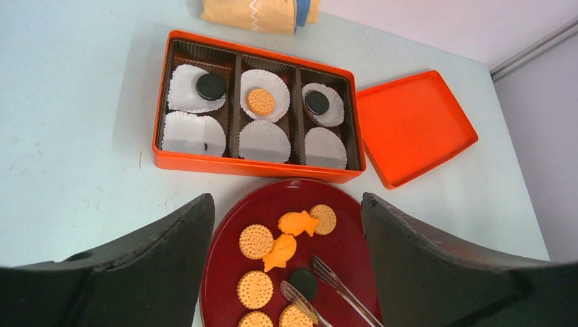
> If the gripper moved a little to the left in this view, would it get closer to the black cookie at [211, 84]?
Yes.
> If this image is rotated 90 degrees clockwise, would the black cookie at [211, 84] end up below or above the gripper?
Above.
